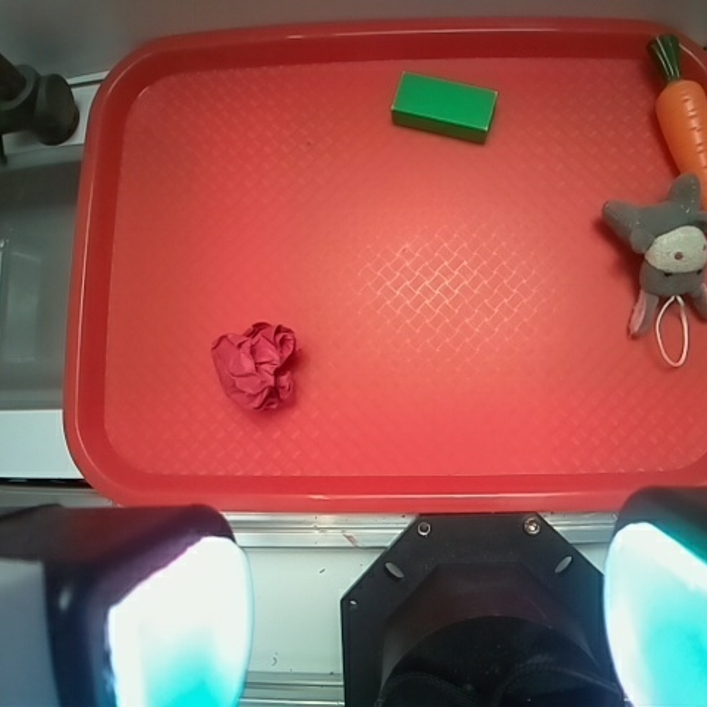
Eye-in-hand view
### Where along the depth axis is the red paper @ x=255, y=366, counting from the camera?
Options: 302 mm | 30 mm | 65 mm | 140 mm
302 mm

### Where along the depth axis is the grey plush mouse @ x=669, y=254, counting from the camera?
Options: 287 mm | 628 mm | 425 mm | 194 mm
287 mm

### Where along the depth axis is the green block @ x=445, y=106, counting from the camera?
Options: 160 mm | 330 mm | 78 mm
330 mm

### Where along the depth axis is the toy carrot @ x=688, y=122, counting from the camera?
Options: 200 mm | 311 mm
311 mm

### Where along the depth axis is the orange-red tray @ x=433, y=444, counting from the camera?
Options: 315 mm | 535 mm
315 mm

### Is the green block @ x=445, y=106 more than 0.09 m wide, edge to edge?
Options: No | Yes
No

